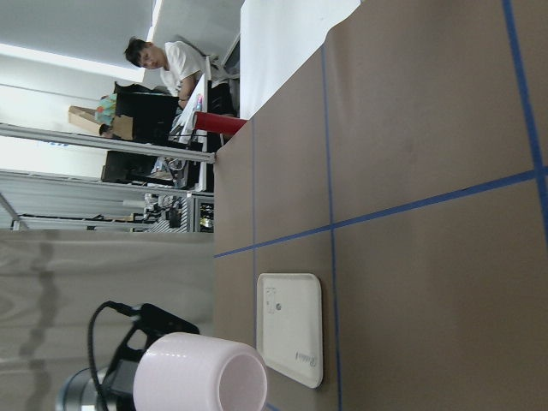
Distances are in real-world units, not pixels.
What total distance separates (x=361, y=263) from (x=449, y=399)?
243 mm

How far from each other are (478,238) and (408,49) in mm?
315

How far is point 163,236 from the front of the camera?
1.967m

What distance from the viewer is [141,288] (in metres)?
1.883

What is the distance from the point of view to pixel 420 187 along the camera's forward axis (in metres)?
0.569

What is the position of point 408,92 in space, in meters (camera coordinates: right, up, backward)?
(0.205, 0.171, -0.607)

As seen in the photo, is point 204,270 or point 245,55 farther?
point 204,270

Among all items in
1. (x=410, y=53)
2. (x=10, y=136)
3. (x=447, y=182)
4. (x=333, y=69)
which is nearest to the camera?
(x=447, y=182)

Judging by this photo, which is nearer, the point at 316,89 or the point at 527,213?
the point at 527,213

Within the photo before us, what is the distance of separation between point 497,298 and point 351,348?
0.302 meters

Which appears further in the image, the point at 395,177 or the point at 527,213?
the point at 395,177

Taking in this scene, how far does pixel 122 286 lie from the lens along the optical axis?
1.849m

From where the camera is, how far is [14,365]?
1.623m

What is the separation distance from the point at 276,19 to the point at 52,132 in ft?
2.779

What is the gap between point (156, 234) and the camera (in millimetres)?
1962

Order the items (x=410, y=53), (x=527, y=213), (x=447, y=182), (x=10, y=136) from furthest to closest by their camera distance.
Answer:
1. (x=10, y=136)
2. (x=410, y=53)
3. (x=447, y=182)
4. (x=527, y=213)

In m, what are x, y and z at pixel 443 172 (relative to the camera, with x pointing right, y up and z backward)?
(0.228, 0.043, -0.535)

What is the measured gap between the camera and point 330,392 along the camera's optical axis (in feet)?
2.422

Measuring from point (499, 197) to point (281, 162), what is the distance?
605 millimetres

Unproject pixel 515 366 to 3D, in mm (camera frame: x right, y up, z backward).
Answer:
(260, -175, -426)

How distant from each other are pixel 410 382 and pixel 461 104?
388 mm

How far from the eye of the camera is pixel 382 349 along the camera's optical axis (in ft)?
2.025

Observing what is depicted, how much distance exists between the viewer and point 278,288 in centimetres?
96.0
